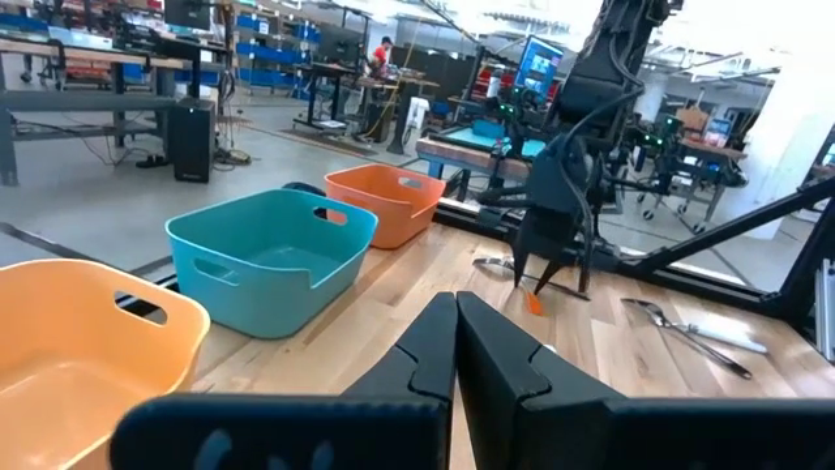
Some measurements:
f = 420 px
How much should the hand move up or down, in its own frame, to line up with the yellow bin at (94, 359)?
down by 5.0in
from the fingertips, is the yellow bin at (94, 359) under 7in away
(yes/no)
no
